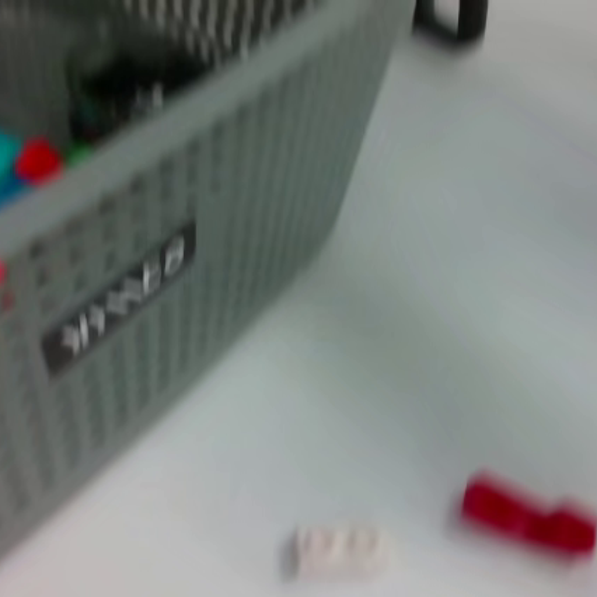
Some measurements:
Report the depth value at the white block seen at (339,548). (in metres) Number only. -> 0.294
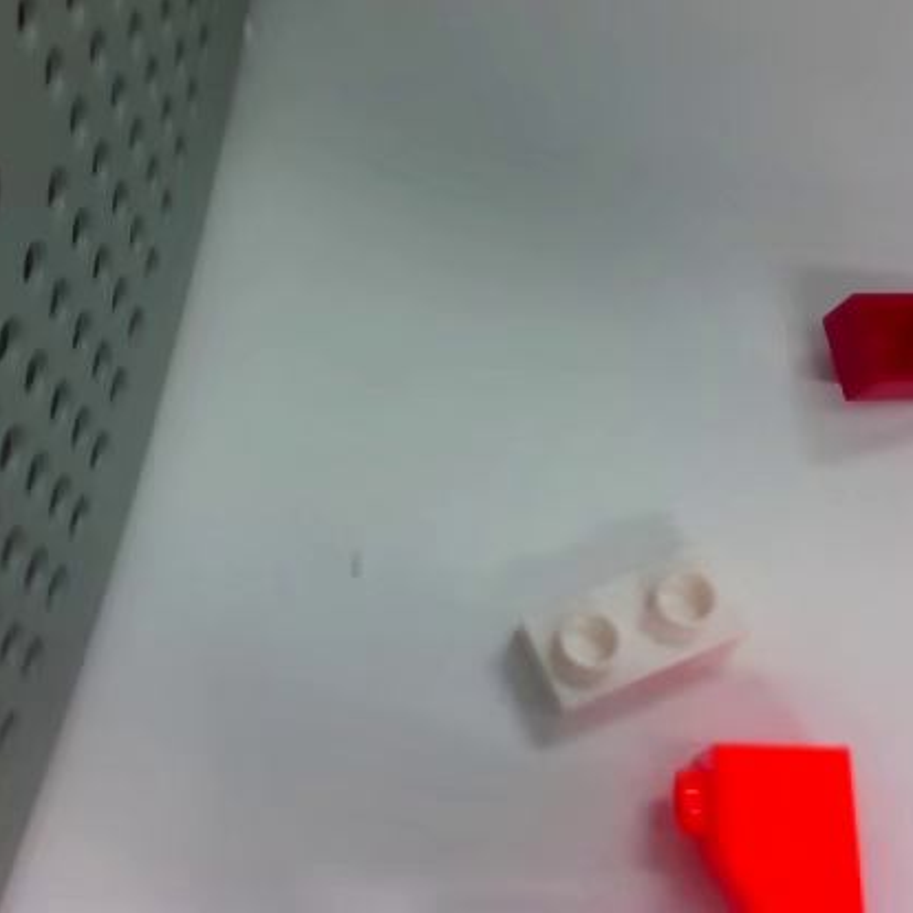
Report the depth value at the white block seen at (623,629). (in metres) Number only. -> 0.204
